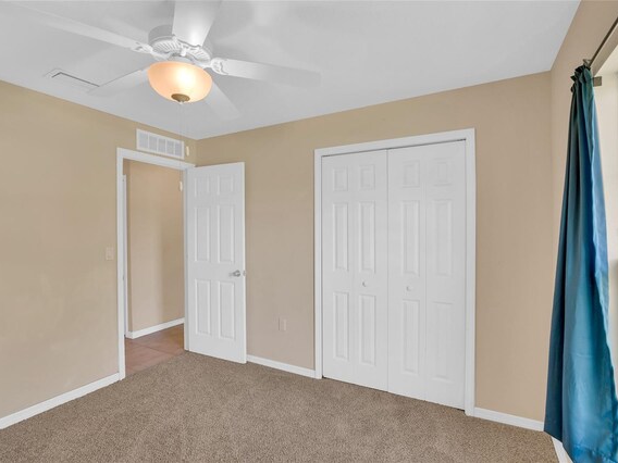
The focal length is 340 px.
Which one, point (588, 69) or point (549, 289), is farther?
point (549, 289)

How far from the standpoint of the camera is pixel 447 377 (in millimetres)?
2583

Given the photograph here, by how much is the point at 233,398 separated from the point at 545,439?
2.20 m

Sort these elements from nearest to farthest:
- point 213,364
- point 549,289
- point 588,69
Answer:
1. point 588,69
2. point 549,289
3. point 213,364

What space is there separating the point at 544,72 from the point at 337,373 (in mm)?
2778

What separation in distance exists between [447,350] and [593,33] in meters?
2.09

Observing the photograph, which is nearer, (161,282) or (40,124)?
(40,124)

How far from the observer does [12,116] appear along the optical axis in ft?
7.79

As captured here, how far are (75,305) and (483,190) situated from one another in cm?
330

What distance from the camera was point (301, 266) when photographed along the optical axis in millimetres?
3177

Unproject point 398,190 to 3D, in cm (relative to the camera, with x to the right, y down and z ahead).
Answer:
(72, -33, 273)

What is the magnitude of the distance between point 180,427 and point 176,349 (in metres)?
1.63

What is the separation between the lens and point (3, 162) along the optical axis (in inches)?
91.8

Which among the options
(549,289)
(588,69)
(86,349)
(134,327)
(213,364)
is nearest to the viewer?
(588,69)

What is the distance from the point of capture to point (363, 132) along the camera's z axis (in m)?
2.87

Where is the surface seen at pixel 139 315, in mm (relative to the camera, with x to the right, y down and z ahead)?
(-2189, 1092, 4357)

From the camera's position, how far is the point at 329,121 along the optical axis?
303 centimetres

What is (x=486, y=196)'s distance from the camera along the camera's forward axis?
2428 millimetres

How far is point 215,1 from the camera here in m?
1.33

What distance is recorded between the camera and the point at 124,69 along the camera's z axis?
84.6 inches

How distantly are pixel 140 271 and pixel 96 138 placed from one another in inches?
79.7

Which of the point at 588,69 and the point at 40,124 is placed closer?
the point at 588,69

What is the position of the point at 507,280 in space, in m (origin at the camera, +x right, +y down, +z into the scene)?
(1.39, 0.35, 2.37)
